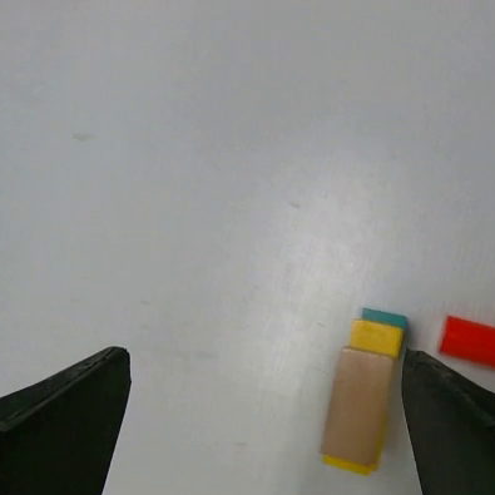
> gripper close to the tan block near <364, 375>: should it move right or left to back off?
Left.
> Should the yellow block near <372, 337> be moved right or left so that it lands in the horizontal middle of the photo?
Left.
